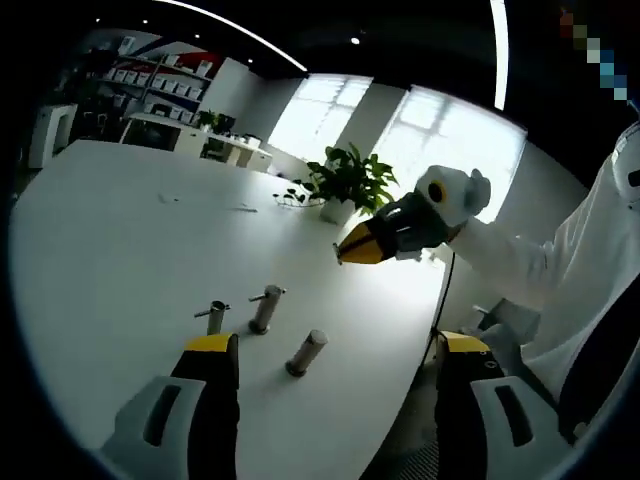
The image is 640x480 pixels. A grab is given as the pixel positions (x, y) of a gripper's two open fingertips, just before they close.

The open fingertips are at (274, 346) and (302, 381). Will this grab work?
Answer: No

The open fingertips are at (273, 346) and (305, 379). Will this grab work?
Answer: No

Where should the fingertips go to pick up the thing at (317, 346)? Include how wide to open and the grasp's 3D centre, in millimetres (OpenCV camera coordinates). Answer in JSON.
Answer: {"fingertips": [[291, 340], [322, 366]], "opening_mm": 44, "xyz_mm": [-28, 116, 203]}

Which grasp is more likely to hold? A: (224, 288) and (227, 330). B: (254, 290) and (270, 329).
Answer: B

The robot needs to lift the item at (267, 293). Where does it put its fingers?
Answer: [[237, 312], [283, 305]]

